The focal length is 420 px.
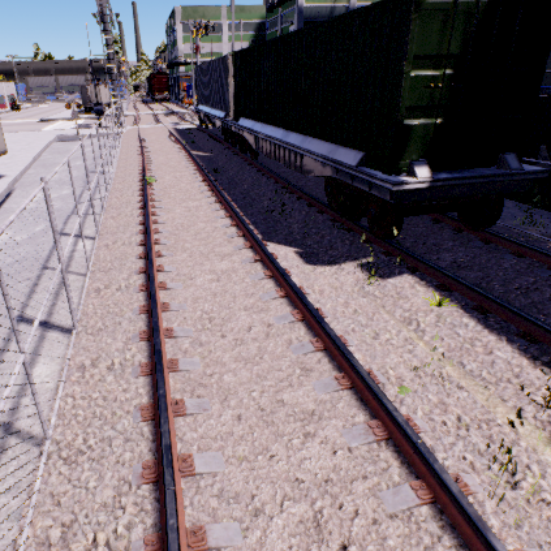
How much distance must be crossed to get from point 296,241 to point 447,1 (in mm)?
4532

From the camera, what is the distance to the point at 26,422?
405 centimetres

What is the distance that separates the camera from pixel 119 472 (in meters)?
3.41

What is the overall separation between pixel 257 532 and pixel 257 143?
13462 millimetres

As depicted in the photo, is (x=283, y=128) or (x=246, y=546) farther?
(x=283, y=128)

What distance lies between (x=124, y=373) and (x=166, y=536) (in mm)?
2114

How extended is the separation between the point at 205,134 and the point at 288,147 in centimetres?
1692

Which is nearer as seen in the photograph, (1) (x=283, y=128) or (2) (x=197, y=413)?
(2) (x=197, y=413)

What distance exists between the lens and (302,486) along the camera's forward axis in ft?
11.3

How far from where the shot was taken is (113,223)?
392 inches

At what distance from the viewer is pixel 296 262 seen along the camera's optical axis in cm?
771

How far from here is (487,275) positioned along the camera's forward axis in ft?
24.0

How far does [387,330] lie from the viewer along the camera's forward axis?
5.82m

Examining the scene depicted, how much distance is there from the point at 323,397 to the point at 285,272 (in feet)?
8.77

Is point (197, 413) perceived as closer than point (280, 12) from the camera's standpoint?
Yes

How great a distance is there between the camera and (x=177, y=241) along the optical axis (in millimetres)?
8620

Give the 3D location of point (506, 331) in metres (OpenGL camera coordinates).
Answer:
(2.85, -0.71, -5.70)

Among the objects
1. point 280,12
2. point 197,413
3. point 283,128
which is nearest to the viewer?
point 197,413

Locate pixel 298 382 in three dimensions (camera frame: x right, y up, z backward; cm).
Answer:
(23, -117, -463)

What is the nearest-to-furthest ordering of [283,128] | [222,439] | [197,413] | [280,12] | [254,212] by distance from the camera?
1. [222,439]
2. [197,413]
3. [254,212]
4. [283,128]
5. [280,12]

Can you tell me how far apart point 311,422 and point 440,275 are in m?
3.90

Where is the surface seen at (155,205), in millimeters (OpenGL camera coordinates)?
(-3313, 1921, -11084)

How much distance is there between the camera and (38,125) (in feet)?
132
